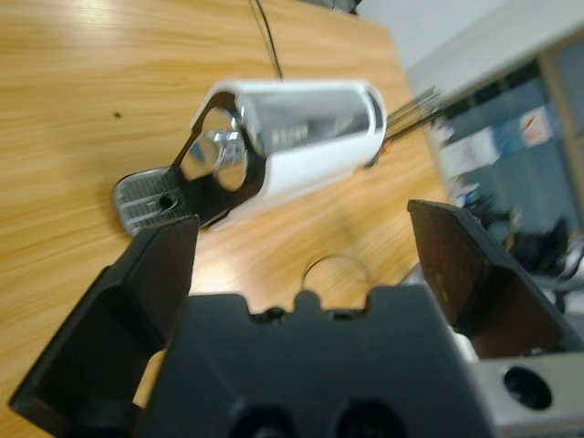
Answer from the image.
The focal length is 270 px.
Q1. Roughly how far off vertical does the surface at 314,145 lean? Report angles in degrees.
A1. 76

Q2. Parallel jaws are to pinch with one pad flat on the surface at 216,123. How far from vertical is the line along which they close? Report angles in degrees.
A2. 76

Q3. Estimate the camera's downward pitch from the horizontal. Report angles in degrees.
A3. 48

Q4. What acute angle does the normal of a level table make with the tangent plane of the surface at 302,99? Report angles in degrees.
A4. 69

